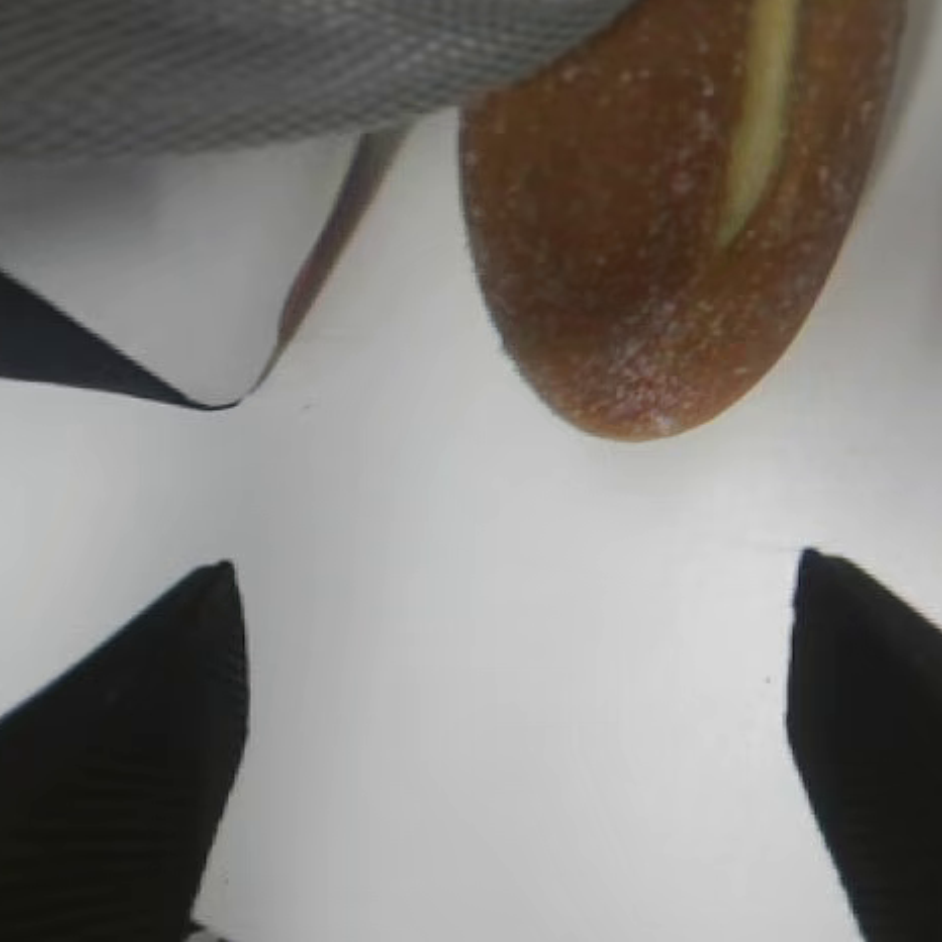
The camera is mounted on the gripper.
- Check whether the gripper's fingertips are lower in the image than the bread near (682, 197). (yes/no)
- yes
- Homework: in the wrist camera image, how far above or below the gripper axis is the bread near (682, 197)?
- up by 0.045 meters
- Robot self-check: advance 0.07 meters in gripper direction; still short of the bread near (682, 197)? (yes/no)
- no
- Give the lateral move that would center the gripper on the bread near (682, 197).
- right by 0.024 meters
